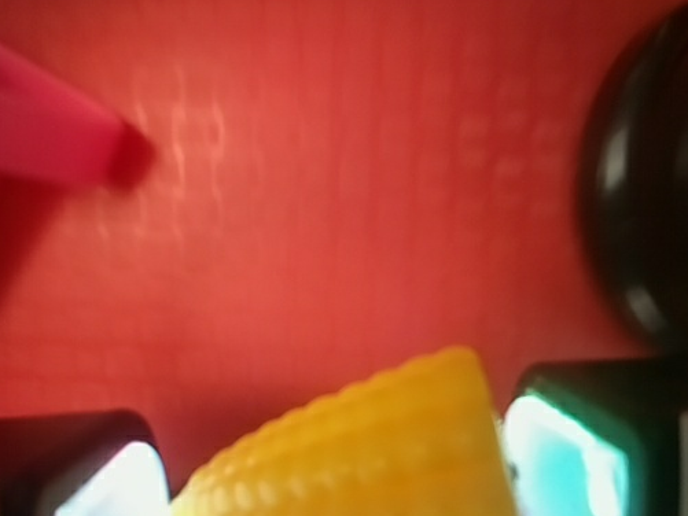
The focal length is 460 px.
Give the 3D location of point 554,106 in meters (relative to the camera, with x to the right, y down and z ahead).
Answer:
(0.045, -0.033, 0.098)

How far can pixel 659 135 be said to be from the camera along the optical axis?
8.1 centimetres

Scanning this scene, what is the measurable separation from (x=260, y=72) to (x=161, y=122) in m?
0.024

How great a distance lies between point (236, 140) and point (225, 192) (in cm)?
1.1

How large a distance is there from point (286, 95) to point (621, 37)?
7.5cm

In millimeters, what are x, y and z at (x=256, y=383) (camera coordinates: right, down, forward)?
(-19, 28, 99)

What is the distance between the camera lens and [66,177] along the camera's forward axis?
3.46 inches

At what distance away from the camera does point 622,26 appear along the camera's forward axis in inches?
3.84

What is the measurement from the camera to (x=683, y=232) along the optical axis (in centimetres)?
7.8

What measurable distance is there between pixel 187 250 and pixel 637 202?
9.1 centimetres

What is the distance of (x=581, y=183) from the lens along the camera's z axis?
3.81 inches

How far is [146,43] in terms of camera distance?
0.095 meters

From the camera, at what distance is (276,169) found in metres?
0.097

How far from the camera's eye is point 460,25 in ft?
0.317

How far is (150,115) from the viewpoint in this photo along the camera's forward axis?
0.095 m

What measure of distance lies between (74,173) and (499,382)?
10.0 cm

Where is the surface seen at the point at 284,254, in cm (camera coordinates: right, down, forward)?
(-1.3, -0.1, 9.8)

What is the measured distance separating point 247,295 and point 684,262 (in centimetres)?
8.5
